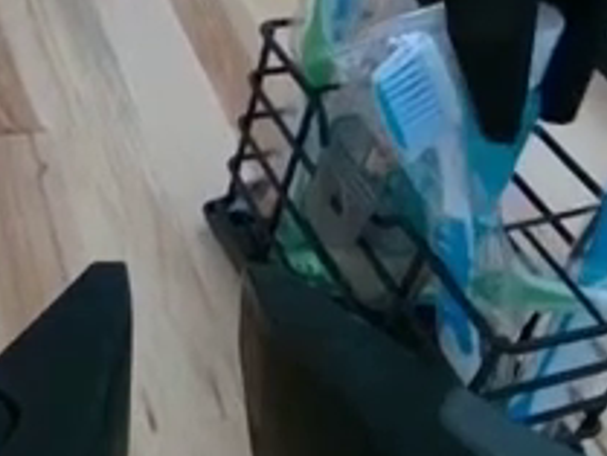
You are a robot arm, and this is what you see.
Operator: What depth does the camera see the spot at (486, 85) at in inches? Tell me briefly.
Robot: The depth of the spot at (486, 85) is 11.3 inches.
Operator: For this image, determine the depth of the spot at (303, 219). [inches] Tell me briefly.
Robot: The spot at (303, 219) appears at a camera distance of 13.7 inches.
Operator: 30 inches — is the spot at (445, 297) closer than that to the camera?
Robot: yes
